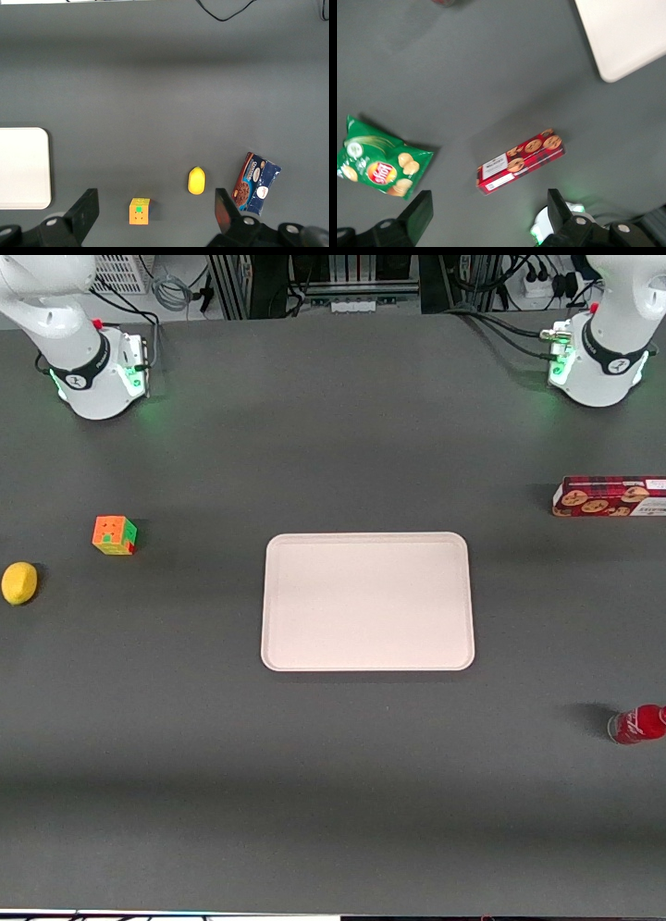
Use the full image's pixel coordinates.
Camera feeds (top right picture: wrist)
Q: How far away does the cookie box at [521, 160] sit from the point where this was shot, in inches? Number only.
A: 19.2
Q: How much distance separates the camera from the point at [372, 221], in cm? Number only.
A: 60.2
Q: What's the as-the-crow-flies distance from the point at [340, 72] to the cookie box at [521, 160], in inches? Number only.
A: 17.9
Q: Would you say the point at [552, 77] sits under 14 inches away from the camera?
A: Nope
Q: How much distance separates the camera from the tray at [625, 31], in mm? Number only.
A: 475
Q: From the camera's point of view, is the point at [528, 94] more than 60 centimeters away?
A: Nope
